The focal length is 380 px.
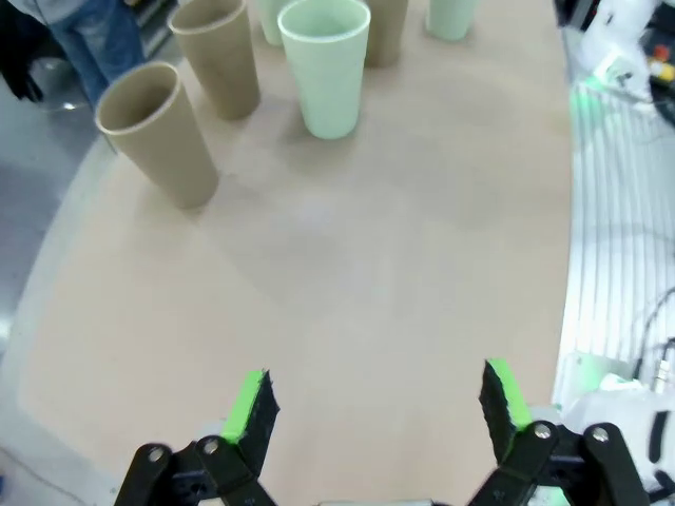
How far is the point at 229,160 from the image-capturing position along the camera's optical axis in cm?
44.7

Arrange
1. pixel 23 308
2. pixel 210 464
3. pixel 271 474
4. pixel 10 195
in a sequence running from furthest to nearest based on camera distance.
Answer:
pixel 10 195 > pixel 23 308 > pixel 271 474 > pixel 210 464

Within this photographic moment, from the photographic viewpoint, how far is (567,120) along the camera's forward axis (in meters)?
0.468

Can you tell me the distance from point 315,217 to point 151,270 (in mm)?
198

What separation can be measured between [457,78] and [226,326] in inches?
17.71

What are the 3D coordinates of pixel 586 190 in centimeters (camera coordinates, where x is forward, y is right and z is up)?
(58.8, 45.3, 12.7)

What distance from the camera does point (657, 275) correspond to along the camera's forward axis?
52.4 centimetres

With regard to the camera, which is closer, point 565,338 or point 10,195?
point 565,338

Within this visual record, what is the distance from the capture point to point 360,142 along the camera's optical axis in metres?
0.450

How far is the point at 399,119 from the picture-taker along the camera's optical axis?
1.516ft

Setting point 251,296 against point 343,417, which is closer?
point 343,417

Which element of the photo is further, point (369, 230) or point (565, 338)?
point (565, 338)

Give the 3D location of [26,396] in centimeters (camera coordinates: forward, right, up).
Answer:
(34.6, -39.6, -17.4)

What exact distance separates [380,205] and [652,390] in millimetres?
499

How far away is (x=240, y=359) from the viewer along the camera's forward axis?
36.6 cm

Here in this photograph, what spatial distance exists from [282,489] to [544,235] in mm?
397

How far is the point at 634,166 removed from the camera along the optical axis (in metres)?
0.608

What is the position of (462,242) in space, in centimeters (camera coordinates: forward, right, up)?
(40.3, 13.5, 1.9)

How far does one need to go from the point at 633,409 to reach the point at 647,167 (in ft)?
1.808

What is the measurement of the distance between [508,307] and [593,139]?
1.680ft

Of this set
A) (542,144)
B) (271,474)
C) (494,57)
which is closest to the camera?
(271,474)

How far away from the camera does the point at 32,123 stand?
1.727 meters

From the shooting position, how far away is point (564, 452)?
8.1 cm
